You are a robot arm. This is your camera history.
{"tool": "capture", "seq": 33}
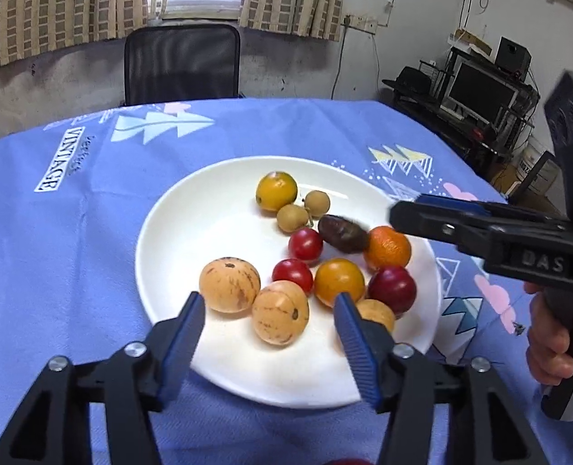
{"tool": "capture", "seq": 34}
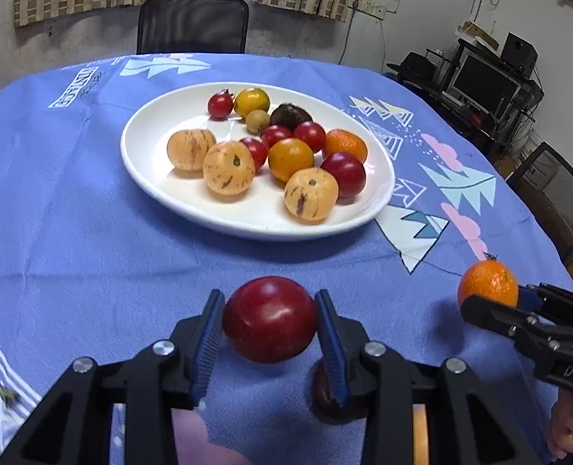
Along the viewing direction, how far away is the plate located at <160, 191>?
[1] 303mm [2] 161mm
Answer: 2
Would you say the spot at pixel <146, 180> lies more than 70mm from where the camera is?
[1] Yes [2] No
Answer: 1
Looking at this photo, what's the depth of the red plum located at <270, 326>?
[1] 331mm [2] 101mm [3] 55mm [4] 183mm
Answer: 2
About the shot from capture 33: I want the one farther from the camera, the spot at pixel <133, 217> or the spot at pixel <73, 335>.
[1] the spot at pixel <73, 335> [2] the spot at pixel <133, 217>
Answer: 2
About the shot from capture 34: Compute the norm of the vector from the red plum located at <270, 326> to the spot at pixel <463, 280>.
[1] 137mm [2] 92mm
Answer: 1
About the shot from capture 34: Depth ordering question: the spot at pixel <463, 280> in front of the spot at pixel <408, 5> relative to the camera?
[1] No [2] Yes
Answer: 2
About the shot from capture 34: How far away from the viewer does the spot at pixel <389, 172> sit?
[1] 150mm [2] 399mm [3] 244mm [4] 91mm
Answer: 3
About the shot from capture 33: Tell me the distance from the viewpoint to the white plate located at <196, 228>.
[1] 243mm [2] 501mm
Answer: 1
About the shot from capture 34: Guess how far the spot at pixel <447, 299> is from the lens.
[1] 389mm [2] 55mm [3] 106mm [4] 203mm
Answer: 4
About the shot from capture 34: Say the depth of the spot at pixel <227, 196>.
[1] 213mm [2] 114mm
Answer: 1
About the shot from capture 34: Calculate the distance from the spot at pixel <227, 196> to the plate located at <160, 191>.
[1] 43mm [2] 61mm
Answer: 2
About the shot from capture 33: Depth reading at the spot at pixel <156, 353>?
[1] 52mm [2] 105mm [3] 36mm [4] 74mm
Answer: 4
